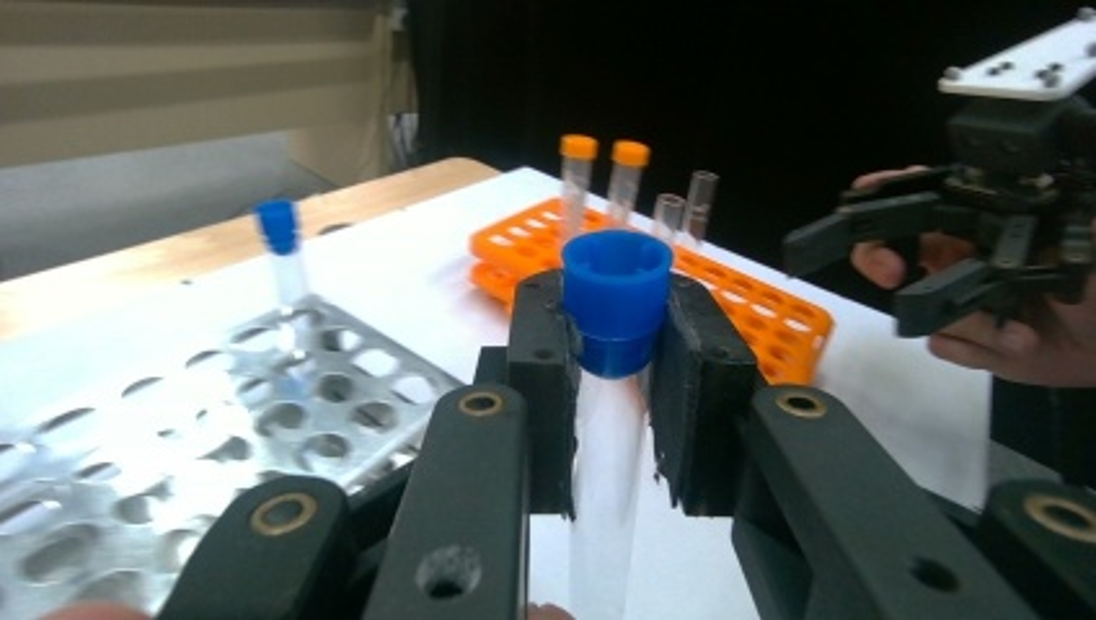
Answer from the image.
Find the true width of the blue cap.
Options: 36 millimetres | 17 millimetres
17 millimetres

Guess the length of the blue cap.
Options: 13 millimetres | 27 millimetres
27 millimetres

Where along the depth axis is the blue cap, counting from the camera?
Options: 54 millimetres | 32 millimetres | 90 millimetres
90 millimetres

